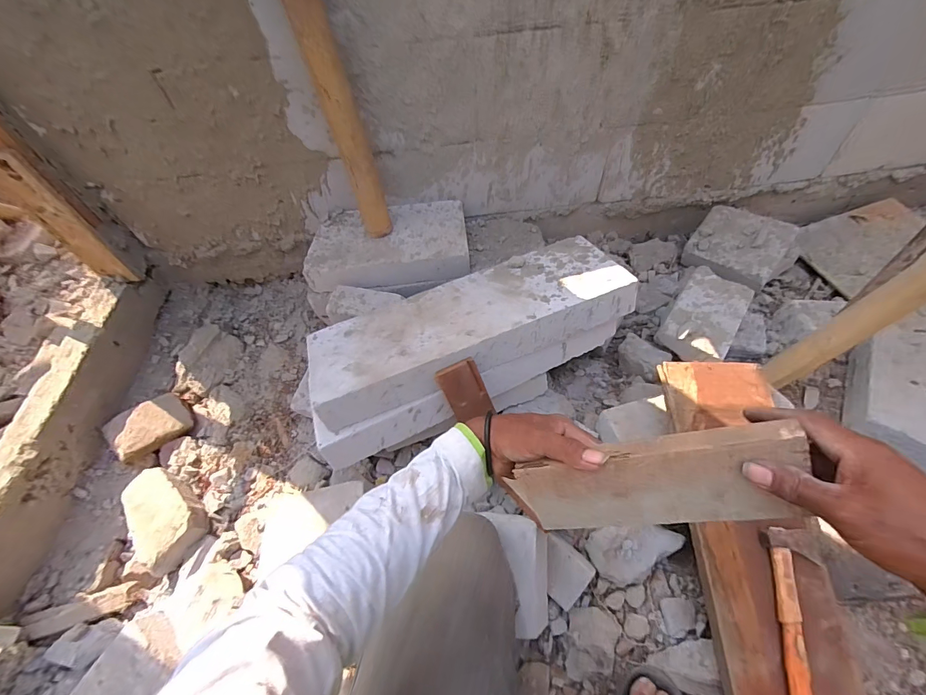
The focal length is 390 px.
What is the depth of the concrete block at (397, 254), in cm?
98.2
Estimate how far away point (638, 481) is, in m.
0.34
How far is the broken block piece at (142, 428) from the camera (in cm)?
92.8
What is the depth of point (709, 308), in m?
0.81
